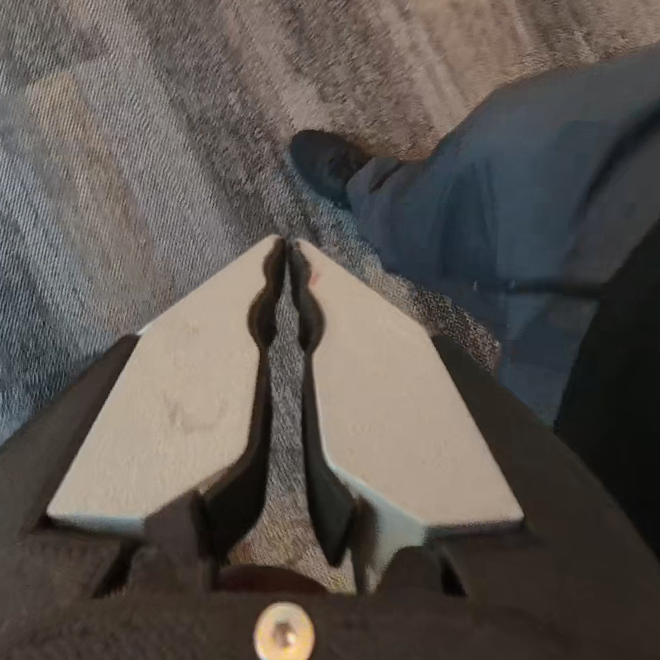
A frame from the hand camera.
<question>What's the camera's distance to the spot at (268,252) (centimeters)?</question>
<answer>12.0 cm.</answer>
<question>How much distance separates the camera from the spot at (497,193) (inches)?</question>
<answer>14.4 in.</answer>
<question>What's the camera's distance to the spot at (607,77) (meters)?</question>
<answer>0.329 m.</answer>
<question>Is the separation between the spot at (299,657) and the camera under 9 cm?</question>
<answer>Yes.</answer>
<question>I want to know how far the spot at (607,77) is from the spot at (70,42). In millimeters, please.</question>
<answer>918 mm.</answer>
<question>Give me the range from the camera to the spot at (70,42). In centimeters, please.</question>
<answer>84.3 cm.</answer>
